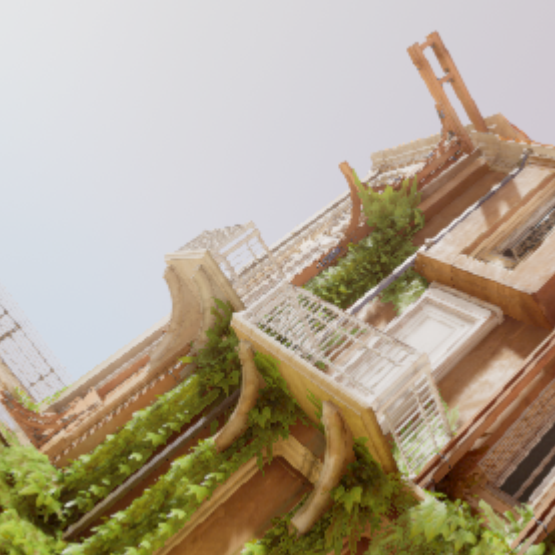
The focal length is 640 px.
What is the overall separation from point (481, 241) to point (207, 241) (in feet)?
20.2

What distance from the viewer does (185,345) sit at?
15758 millimetres

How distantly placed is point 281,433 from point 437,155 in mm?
8143

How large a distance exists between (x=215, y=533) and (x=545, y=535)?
4.88 metres

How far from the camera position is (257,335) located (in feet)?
34.6

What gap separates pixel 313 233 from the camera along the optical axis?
19204mm

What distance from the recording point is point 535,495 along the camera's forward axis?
870cm

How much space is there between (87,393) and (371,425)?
10.2 metres

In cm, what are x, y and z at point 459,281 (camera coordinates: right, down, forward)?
(356, 5, 1211)

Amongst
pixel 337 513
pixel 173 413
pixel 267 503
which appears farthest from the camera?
pixel 173 413

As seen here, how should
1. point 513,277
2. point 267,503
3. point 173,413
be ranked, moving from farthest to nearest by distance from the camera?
point 173,413, point 513,277, point 267,503

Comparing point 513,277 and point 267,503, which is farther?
point 513,277

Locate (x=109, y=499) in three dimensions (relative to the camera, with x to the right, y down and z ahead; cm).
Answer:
(-266, 355, 1118)

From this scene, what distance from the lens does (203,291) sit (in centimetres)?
1333

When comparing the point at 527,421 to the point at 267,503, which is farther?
the point at 267,503

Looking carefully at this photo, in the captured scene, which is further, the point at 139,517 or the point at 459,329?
the point at 459,329

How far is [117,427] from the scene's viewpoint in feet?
40.0

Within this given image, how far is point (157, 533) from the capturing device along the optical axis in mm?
10367

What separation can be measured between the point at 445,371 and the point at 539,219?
446 centimetres

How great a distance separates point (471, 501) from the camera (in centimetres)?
893

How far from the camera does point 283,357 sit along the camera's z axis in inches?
390

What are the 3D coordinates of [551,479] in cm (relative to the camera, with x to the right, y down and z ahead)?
(388, 280, 894)

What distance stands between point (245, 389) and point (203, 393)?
1.61 m
